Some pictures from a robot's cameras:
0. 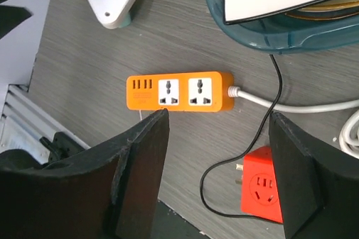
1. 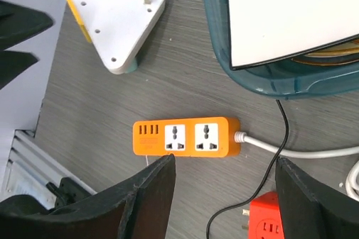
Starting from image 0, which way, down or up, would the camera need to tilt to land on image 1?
up
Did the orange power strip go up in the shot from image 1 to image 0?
yes
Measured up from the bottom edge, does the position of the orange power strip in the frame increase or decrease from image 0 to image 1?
decrease
